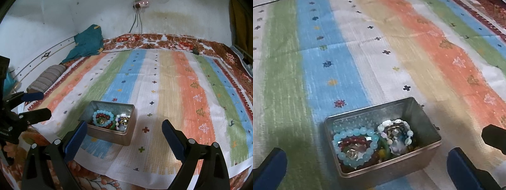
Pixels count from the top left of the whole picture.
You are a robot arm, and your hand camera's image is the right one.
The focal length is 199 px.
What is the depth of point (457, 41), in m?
0.56
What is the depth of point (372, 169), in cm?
22.1
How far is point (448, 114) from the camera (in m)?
0.36
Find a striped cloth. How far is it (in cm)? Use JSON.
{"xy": [312, 50], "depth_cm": 46.6}
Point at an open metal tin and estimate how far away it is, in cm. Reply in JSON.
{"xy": [423, 150], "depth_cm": 24.0}
